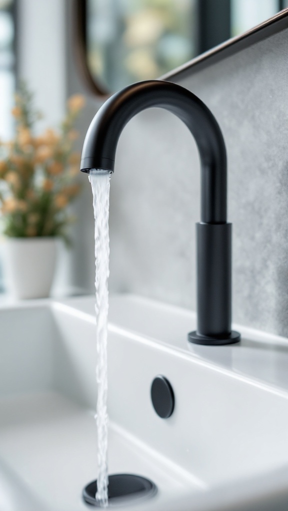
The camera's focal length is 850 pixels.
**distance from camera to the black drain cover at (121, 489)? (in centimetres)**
76 centimetres.

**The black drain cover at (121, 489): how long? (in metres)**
0.07 metres.

